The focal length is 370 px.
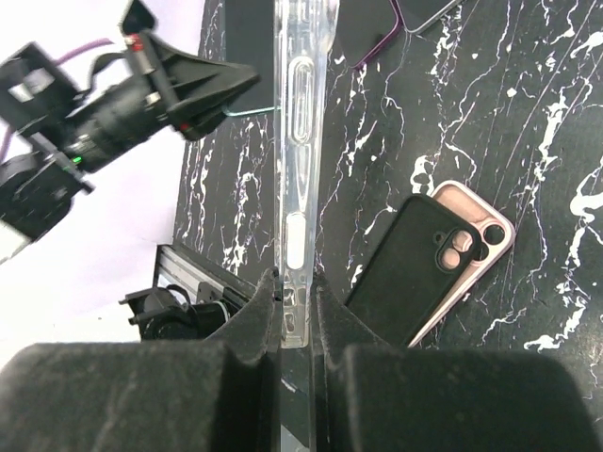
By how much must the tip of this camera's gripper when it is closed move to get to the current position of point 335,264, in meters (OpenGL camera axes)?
(0.040, -0.019, -0.267)

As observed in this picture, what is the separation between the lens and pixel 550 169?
26.3cm

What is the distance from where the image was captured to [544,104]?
26.8 centimetres

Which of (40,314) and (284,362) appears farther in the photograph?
(40,314)

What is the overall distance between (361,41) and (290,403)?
40.5 cm

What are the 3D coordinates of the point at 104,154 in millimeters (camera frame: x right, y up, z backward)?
(-196, 74, -362)

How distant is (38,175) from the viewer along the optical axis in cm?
33.3

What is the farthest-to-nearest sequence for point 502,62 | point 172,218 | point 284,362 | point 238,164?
point 172,218 → point 238,164 → point 502,62 → point 284,362

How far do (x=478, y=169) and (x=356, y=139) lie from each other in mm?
139

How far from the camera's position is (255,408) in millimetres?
48

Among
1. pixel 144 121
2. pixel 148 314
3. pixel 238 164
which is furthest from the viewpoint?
pixel 238 164

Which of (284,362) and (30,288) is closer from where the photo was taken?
(284,362)

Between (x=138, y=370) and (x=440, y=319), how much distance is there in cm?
32.3

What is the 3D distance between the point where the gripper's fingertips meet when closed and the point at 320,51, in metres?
0.089

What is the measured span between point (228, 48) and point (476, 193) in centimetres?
50.0

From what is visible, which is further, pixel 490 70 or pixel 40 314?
pixel 40 314

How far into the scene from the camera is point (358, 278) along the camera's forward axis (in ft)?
1.192

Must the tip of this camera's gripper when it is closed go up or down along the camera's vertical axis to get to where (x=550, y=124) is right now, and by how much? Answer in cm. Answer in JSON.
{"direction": "up", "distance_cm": 9.6}

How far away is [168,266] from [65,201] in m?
0.433

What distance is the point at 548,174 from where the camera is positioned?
264mm

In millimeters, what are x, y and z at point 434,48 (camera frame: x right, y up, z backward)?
(122, 166, -335)

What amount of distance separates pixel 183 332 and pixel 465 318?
0.356 meters

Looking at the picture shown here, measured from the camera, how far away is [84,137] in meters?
0.345

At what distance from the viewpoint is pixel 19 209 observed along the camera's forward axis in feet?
1.102

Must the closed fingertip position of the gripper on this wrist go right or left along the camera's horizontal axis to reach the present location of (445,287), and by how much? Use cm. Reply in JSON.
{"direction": "right", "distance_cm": 11.8}

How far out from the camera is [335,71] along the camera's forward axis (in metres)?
0.428

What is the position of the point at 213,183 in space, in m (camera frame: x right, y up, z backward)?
(-0.153, 0.081, -0.640)
